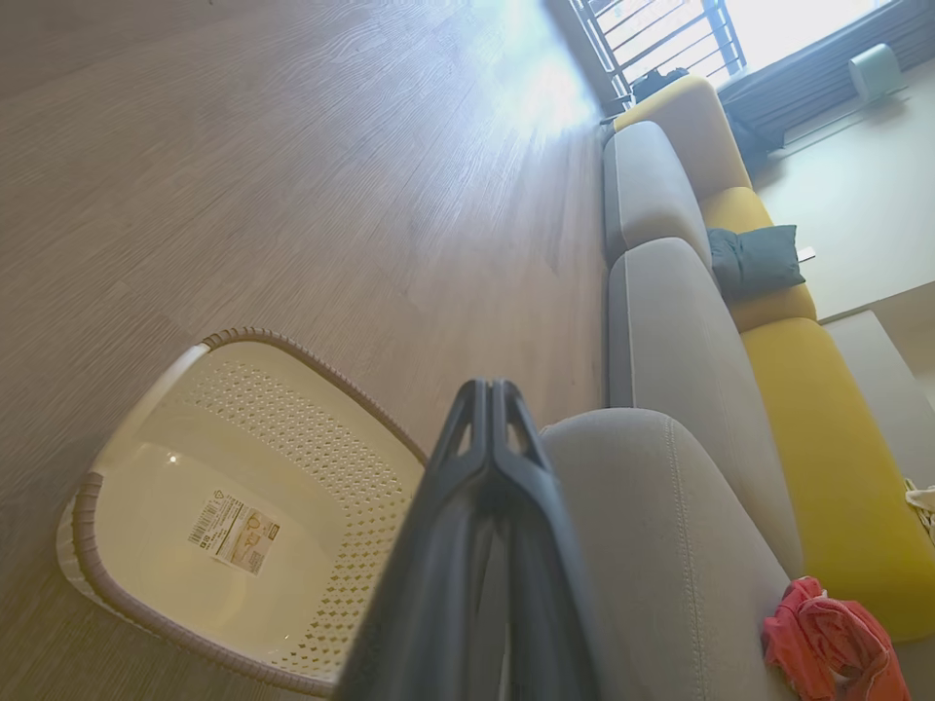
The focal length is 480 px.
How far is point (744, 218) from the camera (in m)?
2.31
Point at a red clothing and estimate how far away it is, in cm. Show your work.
Position in the image: (823, 636)
Edge pixels: (763, 639), (889, 639)
Apparent size = 889 − 763 = 126 px
Real size ≈ 13.4 cm
Distance = focal length × real size ÷ apparent size = 480 × 13.4 ÷ 126 = 51.0 cm
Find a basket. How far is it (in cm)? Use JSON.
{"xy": [235, 514], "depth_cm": 47.4}
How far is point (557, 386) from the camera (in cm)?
121.7
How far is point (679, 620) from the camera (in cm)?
49.7
